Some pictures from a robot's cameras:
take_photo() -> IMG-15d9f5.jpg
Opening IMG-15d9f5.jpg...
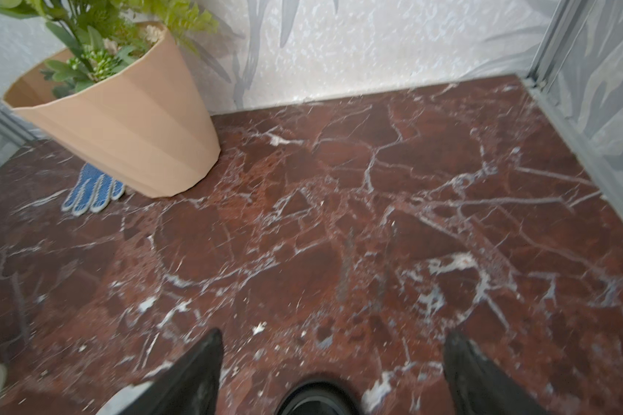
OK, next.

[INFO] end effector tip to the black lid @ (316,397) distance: 16.9 cm
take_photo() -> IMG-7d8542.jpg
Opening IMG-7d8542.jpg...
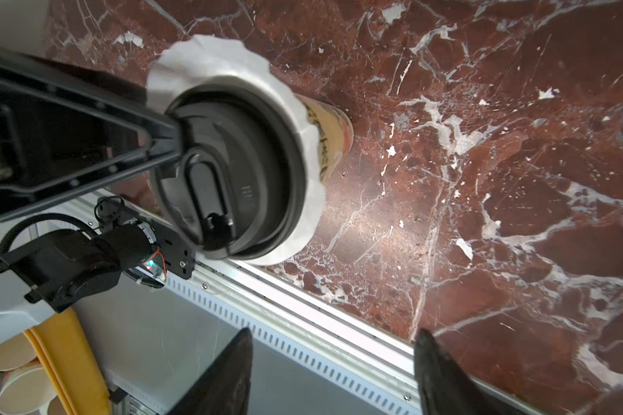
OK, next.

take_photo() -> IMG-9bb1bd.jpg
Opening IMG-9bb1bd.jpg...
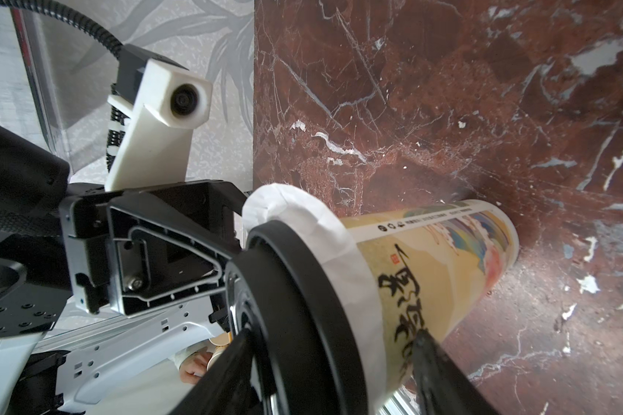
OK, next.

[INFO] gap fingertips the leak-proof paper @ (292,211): 4.8 cm
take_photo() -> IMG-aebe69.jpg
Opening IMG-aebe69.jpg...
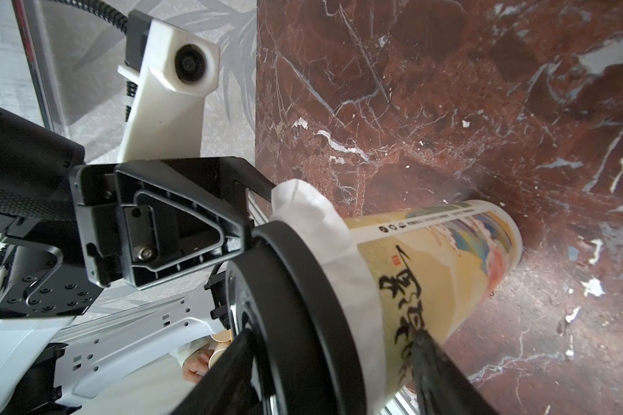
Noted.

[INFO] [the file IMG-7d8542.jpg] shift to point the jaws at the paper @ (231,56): Left by 4.7 cm, up by 9.1 cm
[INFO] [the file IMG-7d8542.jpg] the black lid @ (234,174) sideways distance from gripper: Left by 4.7 cm
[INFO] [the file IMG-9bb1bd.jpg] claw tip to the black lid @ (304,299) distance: 2.7 cm
